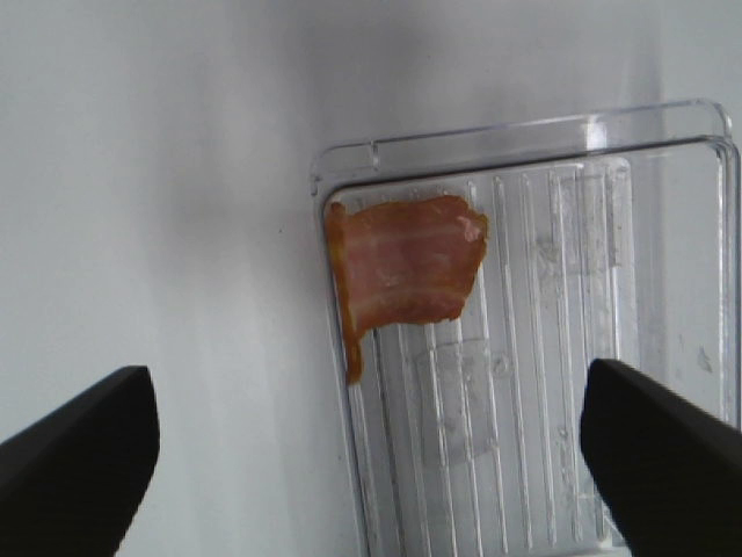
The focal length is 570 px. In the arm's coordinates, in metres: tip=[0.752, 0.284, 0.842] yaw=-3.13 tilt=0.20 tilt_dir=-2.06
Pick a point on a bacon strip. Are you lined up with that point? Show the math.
Bacon strip: at (406, 258)
Spot straight below the gripper: (338, 283)
Error right in the picture ≈ 0.026 m
Error up in the picture ≈ 0.010 m
Picture right, in the arm's axes = (cos(yaw), sin(yaw)) = (cos(-3.13), sin(-3.13)) = (-1.000, -0.012)
Picture up, in the arm's axes = (-sin(yaw), cos(yaw)) = (0.012, -1.000)
Move = error right × picture right + error up × picture up = 0.026 × (-1.000, -0.012) + 0.010 × (0.012, -1.000) = (-0.026, -0.010) m
Goal = tip + move = (0.752, 0.284) + (-0.026, -0.010) = (0.726, 0.274) m
Distance to move = √((-0.026)² + (-0.010)²) = 0.028 m
Lined up (within 0.02 m)? 0.028 ≥ 0.02, so no
